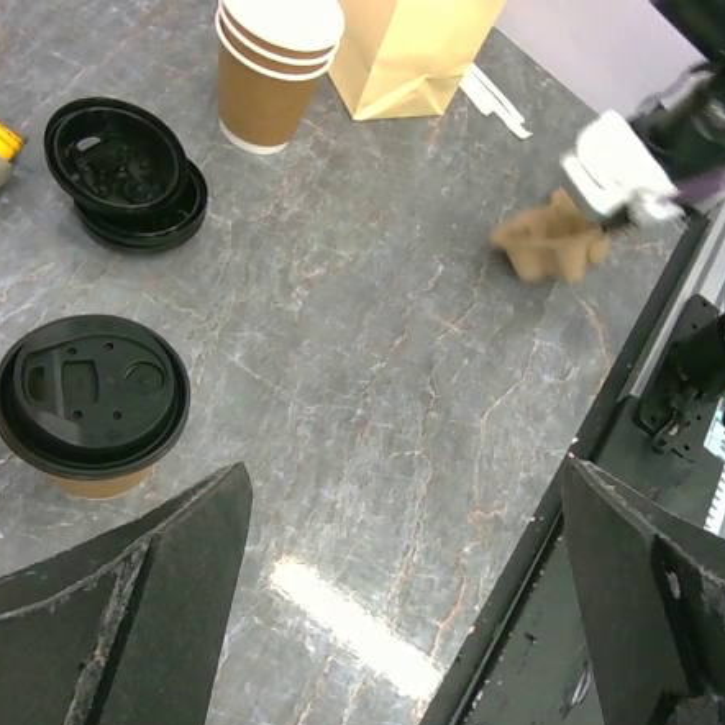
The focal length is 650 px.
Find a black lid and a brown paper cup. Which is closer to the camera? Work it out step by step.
Black lid: pixel (91, 402), depth ≈ 30.5 cm
Brown paper cup: pixel (264, 94), depth ≈ 47.9 cm
Depths: 30.5 < 47.9
Answer: black lid
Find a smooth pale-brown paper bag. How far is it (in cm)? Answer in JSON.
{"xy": [407, 53], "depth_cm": 55.4}
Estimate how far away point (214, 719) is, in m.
0.359
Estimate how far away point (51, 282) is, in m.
0.428
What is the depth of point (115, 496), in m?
0.388
